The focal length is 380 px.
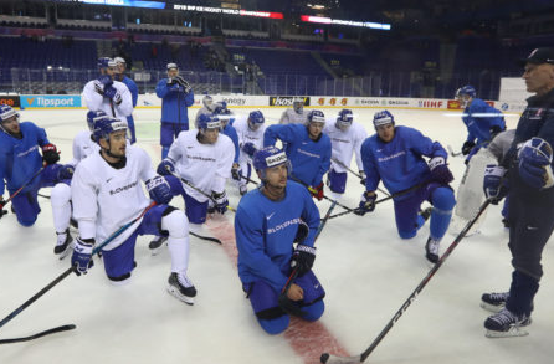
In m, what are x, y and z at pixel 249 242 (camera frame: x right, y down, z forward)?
(-0.20, 0.41, 2.61)

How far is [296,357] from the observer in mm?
2517

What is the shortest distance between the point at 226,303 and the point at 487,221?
372 cm

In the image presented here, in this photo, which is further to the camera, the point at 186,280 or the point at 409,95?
the point at 409,95

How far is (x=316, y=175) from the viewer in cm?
529

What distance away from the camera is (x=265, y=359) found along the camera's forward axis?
246 cm

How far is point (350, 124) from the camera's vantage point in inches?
236

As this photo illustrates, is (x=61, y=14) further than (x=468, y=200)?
Yes

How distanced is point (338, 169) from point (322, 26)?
29.3 meters

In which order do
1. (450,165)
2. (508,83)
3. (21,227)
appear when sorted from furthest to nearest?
1. (508,83)
2. (450,165)
3. (21,227)

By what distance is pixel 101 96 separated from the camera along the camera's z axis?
5.77 metres

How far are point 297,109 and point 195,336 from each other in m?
4.99

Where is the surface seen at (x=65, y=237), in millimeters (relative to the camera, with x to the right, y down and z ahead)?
(-2090, 548, 3614)

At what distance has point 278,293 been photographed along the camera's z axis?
2.73 meters

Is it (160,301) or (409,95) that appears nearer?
(160,301)

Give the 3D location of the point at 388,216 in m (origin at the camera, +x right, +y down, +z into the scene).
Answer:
(1.47, 0.45, 5.20)

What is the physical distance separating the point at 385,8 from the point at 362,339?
33371 millimetres

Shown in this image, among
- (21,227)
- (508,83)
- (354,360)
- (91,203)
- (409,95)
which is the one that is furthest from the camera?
(409,95)

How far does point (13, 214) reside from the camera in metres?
4.68

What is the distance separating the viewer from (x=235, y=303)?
3.05m

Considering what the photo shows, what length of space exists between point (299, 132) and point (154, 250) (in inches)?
96.8

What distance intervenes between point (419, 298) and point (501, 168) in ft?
3.96

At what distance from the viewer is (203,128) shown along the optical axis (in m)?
4.38
